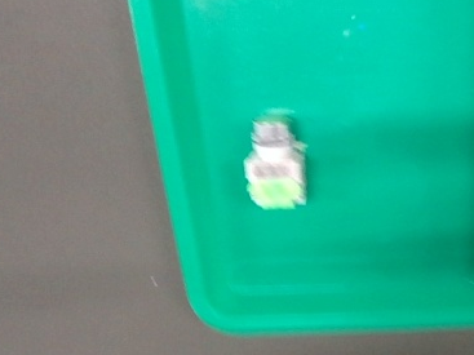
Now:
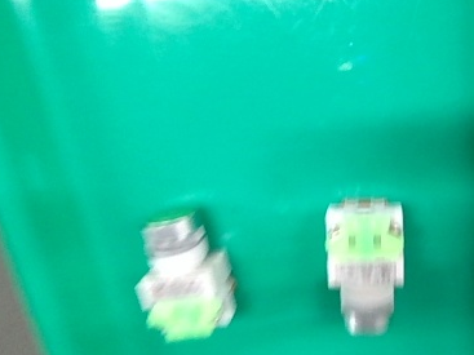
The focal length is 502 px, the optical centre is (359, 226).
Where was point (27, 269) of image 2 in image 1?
[167, 151]
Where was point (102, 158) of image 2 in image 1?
[221, 76]
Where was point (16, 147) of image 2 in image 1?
[168, 62]
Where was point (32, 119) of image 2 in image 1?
[177, 43]
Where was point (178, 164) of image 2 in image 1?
[275, 84]
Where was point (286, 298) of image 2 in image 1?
[341, 189]
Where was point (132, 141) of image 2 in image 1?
[244, 65]
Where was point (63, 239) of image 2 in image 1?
[189, 133]
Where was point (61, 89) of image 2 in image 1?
[197, 23]
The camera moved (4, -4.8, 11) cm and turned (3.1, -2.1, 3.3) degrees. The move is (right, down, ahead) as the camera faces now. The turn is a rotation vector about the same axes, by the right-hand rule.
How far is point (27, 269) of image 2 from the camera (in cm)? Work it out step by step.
In image 1: (167, 151)
Lens distortion: small
With the camera's turn undone = (167, 151) rotated by (-3.1, 2.1, -3.3) degrees = (186, 190)
Parallax in x = 186 − 27 = 159 px
Pixels from centre = 186 − 359 = -173 px
Depth = (focal length × move right − pixels from centre × move ahead) ÷ parallax = (502 × 4 − (-173) × 11) ÷ 159 = (2008 − (-1903)) ÷ 159 = 3911 ÷ 159 = 24.6 cm
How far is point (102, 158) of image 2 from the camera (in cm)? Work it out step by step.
In image 1: (221, 76)
Lens distortion: small
With the camera's turn undone = (221, 76) rotated by (-3.1, 2.1, -3.3) degrees = (235, 114)
Parallax in x = 235 − 102 = 133 px
Pixels from centre = 235 − 359 = -124 px
Depth = (focal length × move right − pixels from centre × move ahead) ÷ parallax = (502 × 4 − (-124) × 11) ÷ 133 = (2008 − (-1364)) ÷ 133 = 3372 ÷ 133 = 25.4 cm
